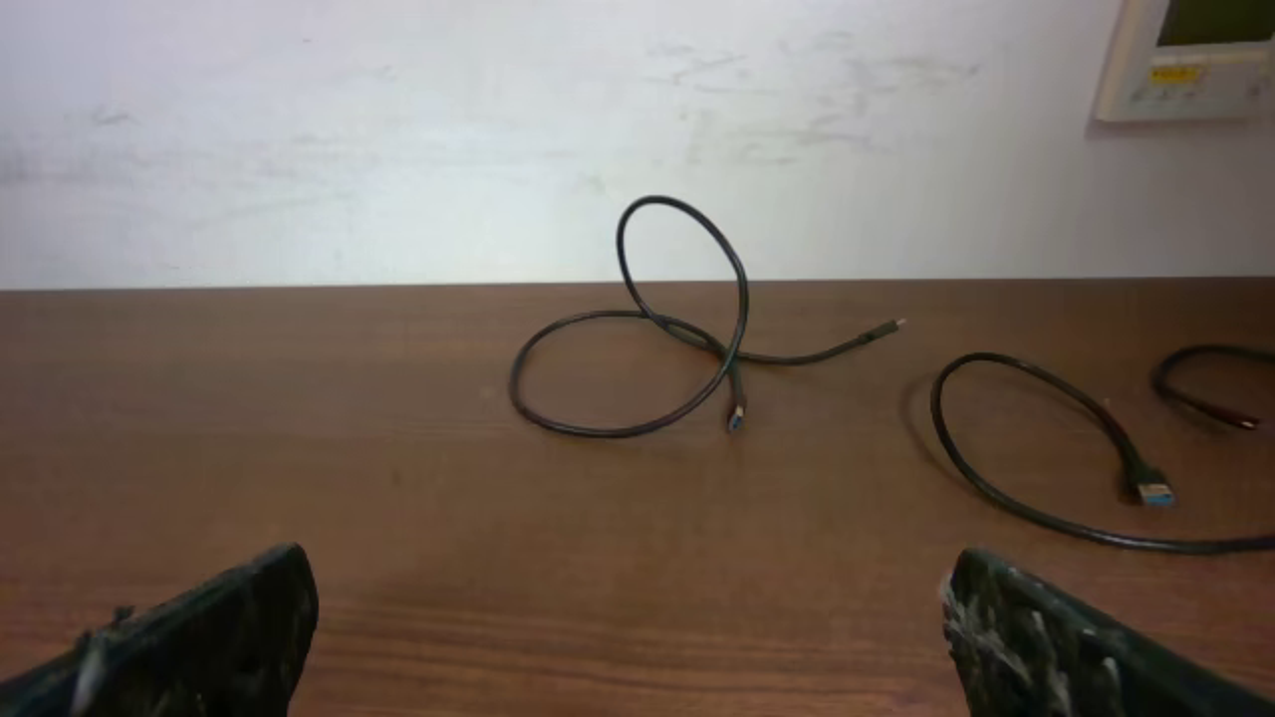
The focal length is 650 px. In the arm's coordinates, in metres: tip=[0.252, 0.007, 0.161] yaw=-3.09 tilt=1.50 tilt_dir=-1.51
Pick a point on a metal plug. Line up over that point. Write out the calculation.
Metal plug: at (1152, 488)
Going straight down, the gripper lands: below the image
Offset right in the image ≈ 0.263 m
Offset up in the image ≈ 0.198 m
Image right, in the arm's axes = (cos(yaw), sin(yaw)) = (cos(-3.09), sin(-3.09)) = (-0.999, -0.052)
Image up, in the arm's axes = (-sin(yaw), cos(yaw)) = (0.052, -0.999)
Move = offset right · image right + offset up · image up = 0.263 · (-0.999, -0.052) + 0.198 · (0.052, -0.999) = (-0.252, -0.211) m
New position = tip + move = (0.252, 0.007) + (-0.252, -0.211) = (0.000, -0.204) m
Length of the move = √((-0.252)² + (-0.211)²) = 0.329 m
Lined up to begin with (within 0.02 m)? 0.329 ≥ 0.02, so no
